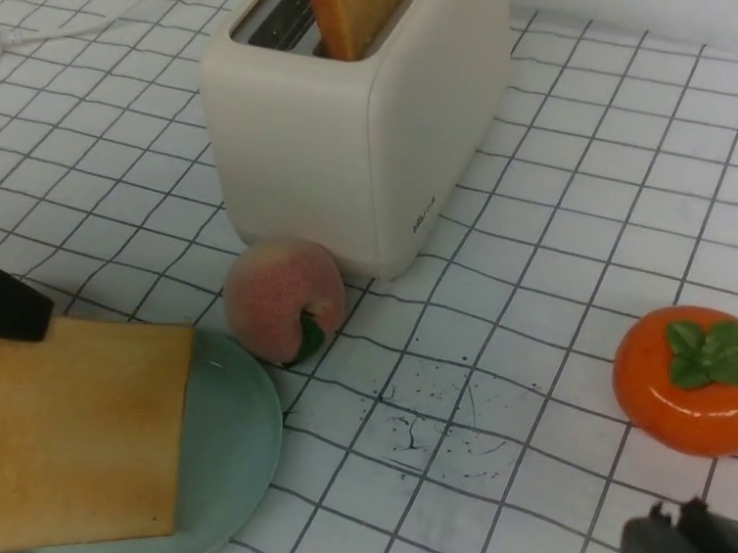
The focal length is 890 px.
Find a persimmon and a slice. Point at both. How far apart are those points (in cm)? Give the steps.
Persimmon: pixel (697, 365), depth ≈ 46.4 cm
Slice: pixel (75, 394), depth ≈ 46.4 cm
Gap in the image plane ≈ 32.4 cm
Depth gap = 46.4 − 46.4 = 0.0 cm
Total distance = √(gap in the image plane² + depth gap²) = √(32.4² + 0.0²) = 32.4 cm
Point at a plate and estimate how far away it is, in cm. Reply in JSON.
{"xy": [232, 417], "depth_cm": 55.3}
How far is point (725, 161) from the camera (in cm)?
62.8
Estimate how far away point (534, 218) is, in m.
0.62
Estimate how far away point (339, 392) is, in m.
0.56
